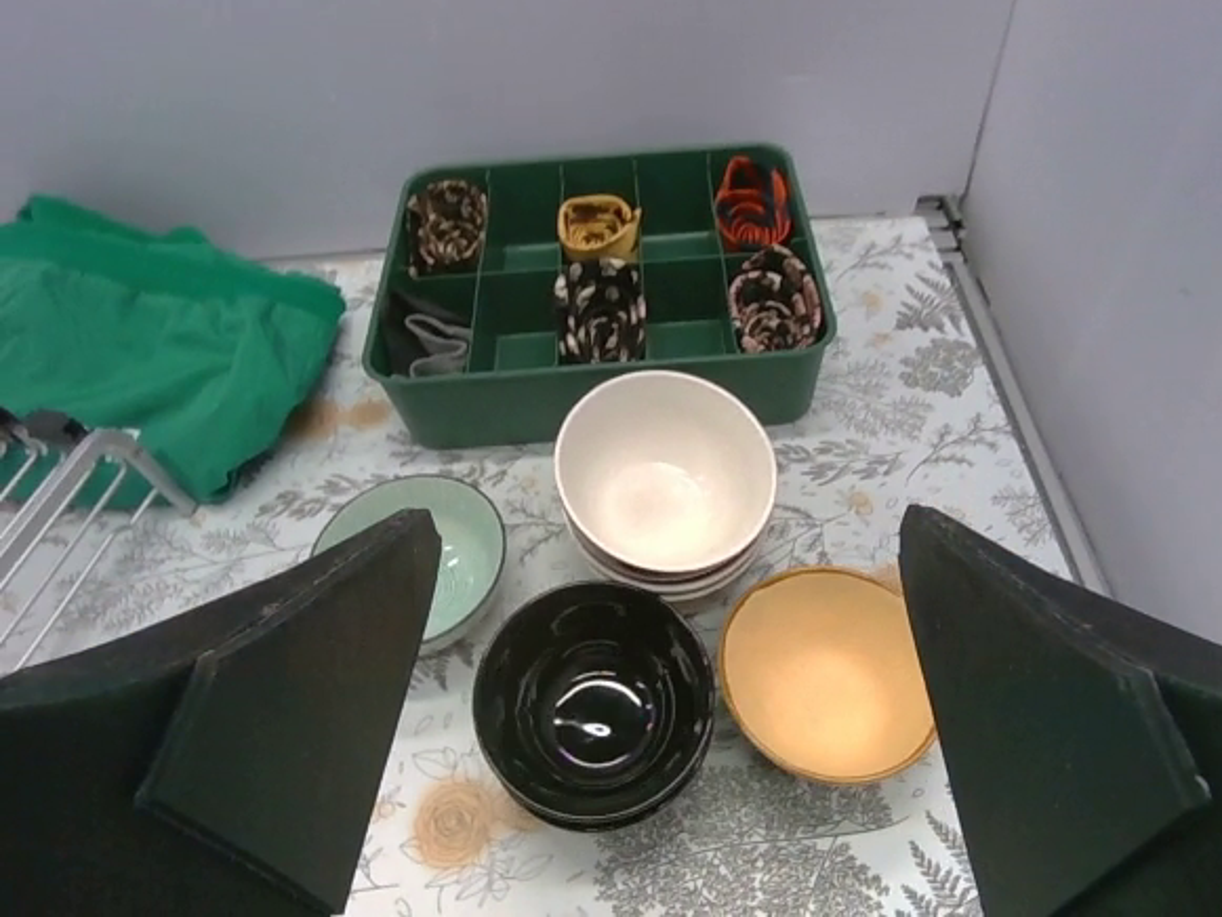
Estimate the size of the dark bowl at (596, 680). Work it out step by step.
Physical span ≈ 11.2 cm
Opposite edges: (594, 583), (594, 829)
Apparent span = 829 - 583 = 246 px
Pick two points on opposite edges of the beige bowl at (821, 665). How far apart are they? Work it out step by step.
Physical span ≈ 10.8 cm
Opposite edges: (794, 570), (847, 782)
Apparent span = √((847 - 794)² + (782 - 570)²) = 219 px
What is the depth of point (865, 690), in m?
0.448
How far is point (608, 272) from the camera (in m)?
0.584
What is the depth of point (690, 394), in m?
0.456
